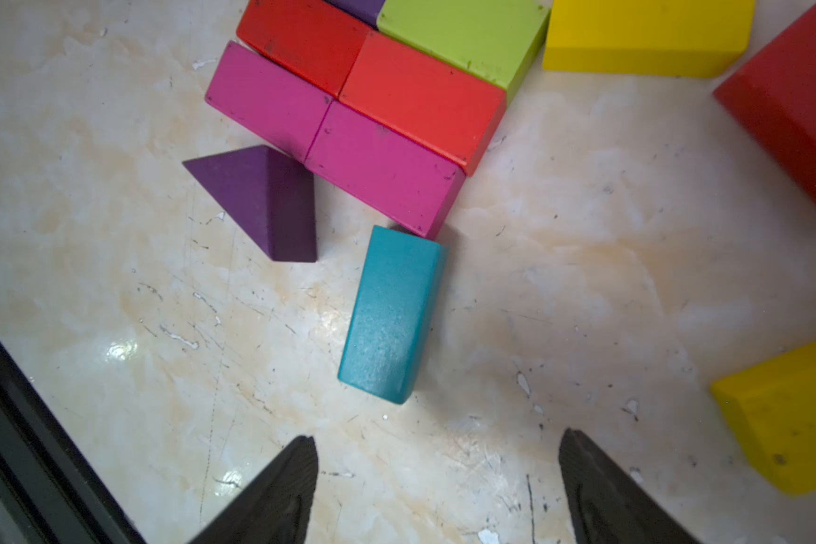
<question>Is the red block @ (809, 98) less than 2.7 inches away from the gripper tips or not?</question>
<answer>no</answer>
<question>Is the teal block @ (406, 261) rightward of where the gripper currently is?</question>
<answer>no</answer>
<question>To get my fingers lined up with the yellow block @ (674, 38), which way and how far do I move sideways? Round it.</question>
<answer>3 inches right to line up with the yellow block @ (674, 38).</answer>
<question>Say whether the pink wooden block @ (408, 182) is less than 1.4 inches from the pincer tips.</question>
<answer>no</answer>
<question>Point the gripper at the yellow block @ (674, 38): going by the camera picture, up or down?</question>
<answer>Move the hand up.</answer>
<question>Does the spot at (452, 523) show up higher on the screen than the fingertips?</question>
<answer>No.</answer>
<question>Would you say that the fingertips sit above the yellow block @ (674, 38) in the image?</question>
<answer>No.</answer>
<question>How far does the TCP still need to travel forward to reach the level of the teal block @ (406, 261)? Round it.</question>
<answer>Looks like 2 inches.</answer>
